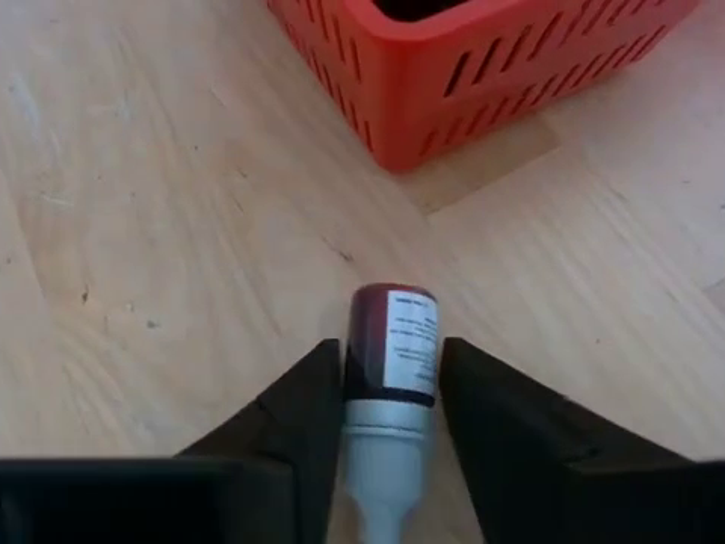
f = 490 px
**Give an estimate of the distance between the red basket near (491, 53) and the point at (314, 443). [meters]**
0.078 m

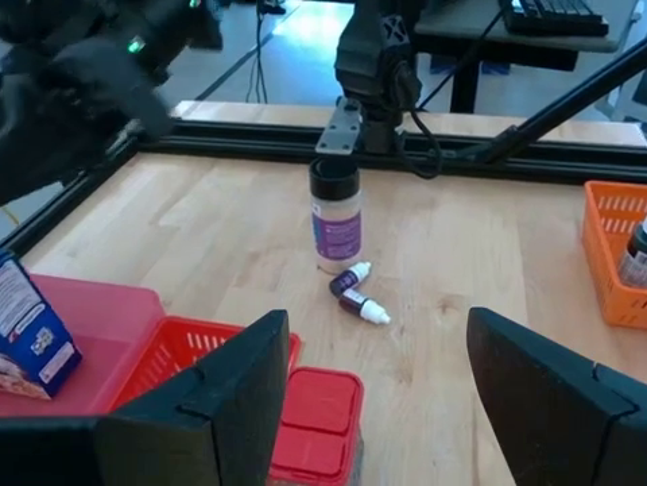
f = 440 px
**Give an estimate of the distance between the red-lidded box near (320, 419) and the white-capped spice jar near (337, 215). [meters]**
0.193 m

